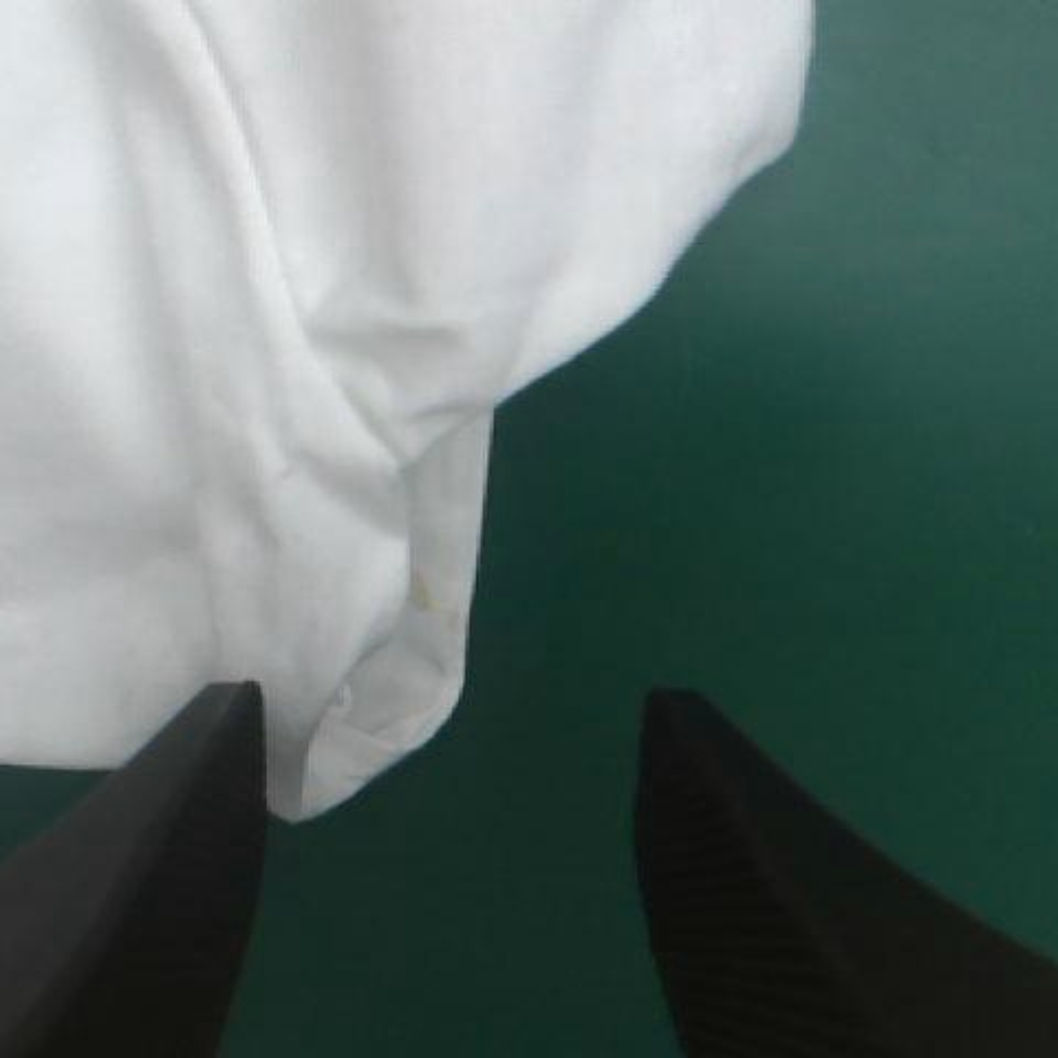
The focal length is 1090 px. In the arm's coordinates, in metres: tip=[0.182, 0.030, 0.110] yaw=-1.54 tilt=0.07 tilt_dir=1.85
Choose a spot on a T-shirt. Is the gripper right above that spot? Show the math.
T-shirt: pixel (378, 715)
Where the gripper would land: (463, 621)
Offset right in the image ≈ -0.011 m
Offset up in the image ≈ -0.013 m
Image right, in the arm's axes = (cos(yaw), sin(yaw)) = (cos(-1.54), sin(-1.54)) = (0.031, -1.000)
Image up, in the arm's axes = (-sin(yaw), cos(yaw)) = (1.000, 0.031)
Move = offset right × image right + offset up × image up = -0.011 × (0.031, -1.000) + (-0.013) × (1.000, 0.031) = (-0.013, 0.011) m
New position = tip + move = (0.182, 0.030) + (-0.013, 0.011) = (0.169, 0.041) m
Distance to move = √((-0.013)² + 0.011²) = 0.017 m
Lined up (within 0.02 m)? 0.017 < 0.02, so yes
